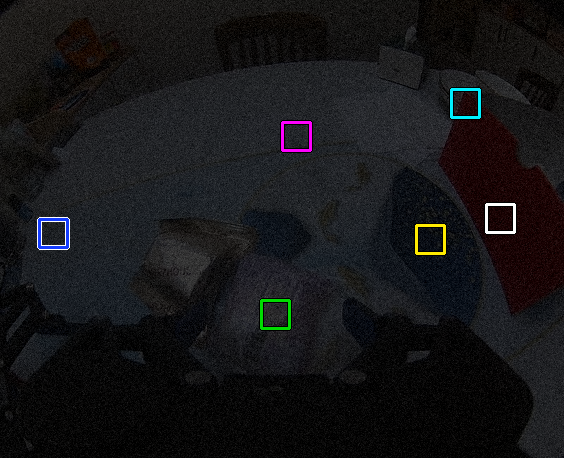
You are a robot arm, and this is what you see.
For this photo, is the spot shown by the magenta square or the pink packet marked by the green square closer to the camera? the pink packet marked by the green square
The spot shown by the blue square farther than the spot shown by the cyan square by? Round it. 9 centimetres
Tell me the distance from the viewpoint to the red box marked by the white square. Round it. 18 centimetres
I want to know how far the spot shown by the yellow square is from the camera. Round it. 22 centimetres
